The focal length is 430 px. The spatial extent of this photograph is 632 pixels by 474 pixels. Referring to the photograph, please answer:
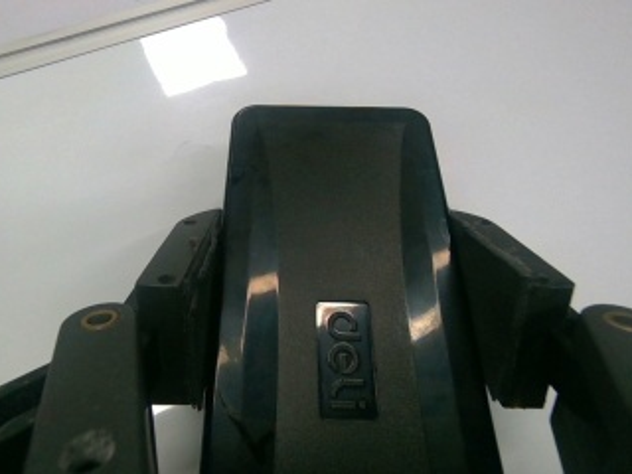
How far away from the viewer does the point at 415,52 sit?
0.17 meters

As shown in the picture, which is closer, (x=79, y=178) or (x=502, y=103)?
(x=79, y=178)

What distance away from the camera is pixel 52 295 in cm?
11.2

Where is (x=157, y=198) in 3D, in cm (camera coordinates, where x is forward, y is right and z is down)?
(13.0, -4.9, -1.2)

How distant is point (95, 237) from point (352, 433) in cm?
9.3

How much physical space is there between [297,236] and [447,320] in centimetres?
3.3

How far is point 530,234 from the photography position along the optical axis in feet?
0.44

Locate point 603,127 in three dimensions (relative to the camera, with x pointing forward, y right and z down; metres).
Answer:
(0.161, 0.103, -0.040)

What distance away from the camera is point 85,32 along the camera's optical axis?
15.9 cm

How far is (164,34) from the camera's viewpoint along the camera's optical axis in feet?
0.53

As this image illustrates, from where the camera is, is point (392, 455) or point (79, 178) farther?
point (79, 178)

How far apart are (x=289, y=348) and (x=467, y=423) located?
32mm

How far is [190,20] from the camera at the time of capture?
0.17 metres

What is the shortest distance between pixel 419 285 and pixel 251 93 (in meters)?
0.10

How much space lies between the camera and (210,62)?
0.520ft

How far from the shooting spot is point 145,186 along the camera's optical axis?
13.1 cm

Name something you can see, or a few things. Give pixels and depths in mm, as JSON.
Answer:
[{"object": "black eraser", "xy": [332, 297], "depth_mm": 81}]

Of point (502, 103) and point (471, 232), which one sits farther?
point (502, 103)
